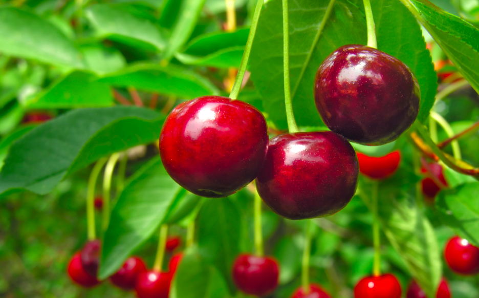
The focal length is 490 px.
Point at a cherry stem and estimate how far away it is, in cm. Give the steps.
Pixel: (376, 229)
Opposite edges: (374, 180), (377, 275)
Apparent size = sqrt((377 - 374)^2 + (275 - 180)^2) = 95 px
Physical size ≈ 3.7 cm
Distance from the camera = focal length * physical size / apparent size = 490 * 3.7 / 95 = 19.1 cm
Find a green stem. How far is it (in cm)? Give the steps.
Pixel: (91, 198)
Opposite edges: (88, 239), (99, 160)
Apparent size = sqrt((99 - 88)^2 + (239 - 160)^2) = 80 px
Physical size ≈ 3.6 cm
Distance from the camera = focal length * physical size / apparent size = 490 * 3.6 / 80 = 22.1 cm
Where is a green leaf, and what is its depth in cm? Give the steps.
Pixel: (137, 214)
Opposite edges: (99, 277), (164, 168)
Apparent size = sqrt((164 - 99)^2 + (277 - 168)^2) = 127 px
Physical size ≈ 4.2 cm
Distance from the camera = focal length * physical size / apparent size = 490 * 4.2 / 127 = 16.2 cm
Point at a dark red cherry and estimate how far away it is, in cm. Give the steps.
Pixel: (213, 145)
Opposite edges: (160, 154), (267, 136)
Apparent size = sqrt((267 - 160)^2 + (154 - 136)^2) = 109 px
Physical size ≈ 2.3 cm
Distance from the camera = focal length * physical size / apparent size = 490 * 2.3 / 109 = 10.3 cm
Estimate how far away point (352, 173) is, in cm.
10.7
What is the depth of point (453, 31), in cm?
11.0
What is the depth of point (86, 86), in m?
0.173
